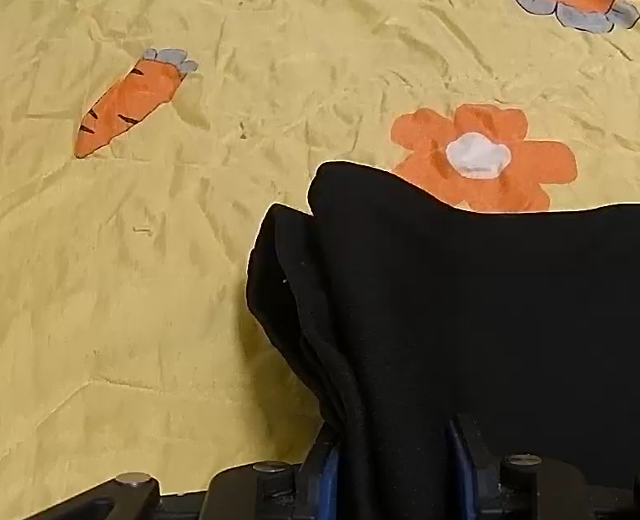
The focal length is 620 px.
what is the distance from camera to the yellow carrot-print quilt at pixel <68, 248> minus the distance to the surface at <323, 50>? -10.4 cm
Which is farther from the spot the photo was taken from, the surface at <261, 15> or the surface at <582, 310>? the surface at <261, 15>
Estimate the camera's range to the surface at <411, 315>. 17.2 cm
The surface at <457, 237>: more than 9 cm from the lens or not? yes
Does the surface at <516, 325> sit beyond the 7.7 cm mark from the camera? yes
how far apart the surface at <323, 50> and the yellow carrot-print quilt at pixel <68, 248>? 19.9 cm
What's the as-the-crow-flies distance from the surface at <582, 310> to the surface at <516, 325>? 2.7 cm
